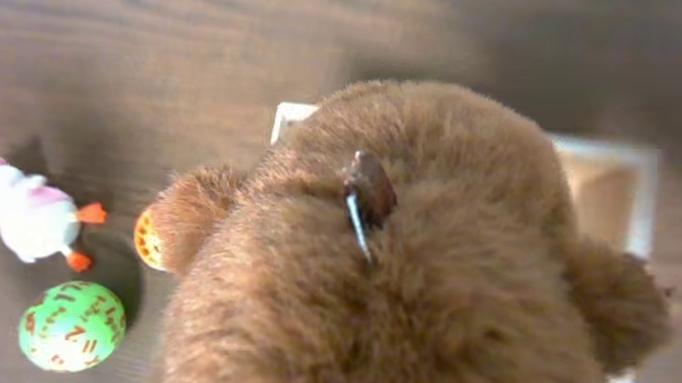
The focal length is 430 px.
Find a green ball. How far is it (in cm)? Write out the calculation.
Pixel: (71, 330)
Edge pixels: (72, 281), (72, 371)
Span in pixels = 371 - 281 = 90 px
Real span: about 6.5 cm
Depth = focal length * real span / span in pixels = 430 * 6.5 / 90 = 31.1 cm
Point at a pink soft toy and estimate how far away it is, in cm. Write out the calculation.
Pixel: (4, 199)
Edge pixels: (6, 244), (35, 176)
Span in pixels = sqrt((35 - 6)^2 + (244 - 176)^2) = 74 px
Real span: about 6.1 cm
Depth = focal length * real span / span in pixels = 430 * 6.1 / 74 = 35.4 cm
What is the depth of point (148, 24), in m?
0.37
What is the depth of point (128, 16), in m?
0.37
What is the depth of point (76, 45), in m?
0.38
